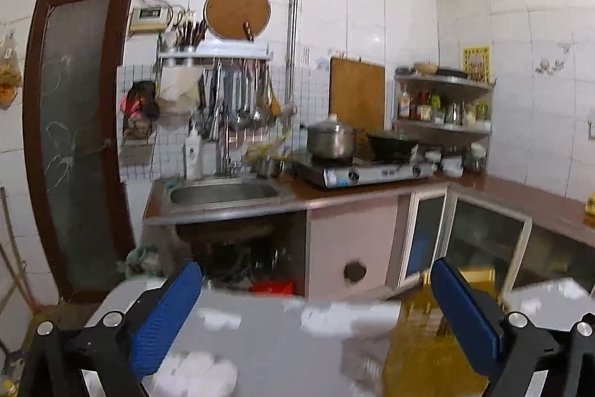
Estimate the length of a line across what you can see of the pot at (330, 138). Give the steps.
Actual size ~ 24.9 cm
Edges: (306, 146), (355, 131)
Apparent size = sqrt((355 - 306)**2 + (146 - 131)**2) = 51 px
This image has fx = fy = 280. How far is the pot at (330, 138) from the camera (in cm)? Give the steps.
Depth = focal length * actual size / apparent size = 280 * 24.9 / 51 = 136.7 cm
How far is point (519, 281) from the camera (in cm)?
111.4
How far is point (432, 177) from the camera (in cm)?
157.4
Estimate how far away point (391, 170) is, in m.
1.356
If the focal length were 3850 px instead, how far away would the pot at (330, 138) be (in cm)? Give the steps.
Depth = focal length * actual size / apparent size = 3850 * 24.9 / 51 = 1879.7 cm
